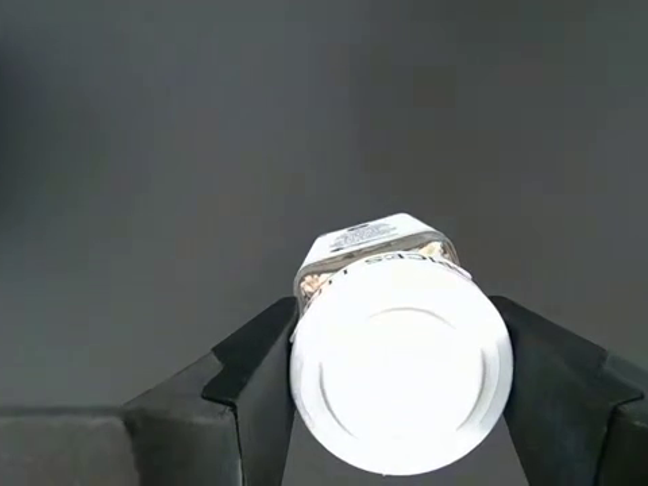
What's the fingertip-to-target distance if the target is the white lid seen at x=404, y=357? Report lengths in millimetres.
23 millimetres in a straight line.
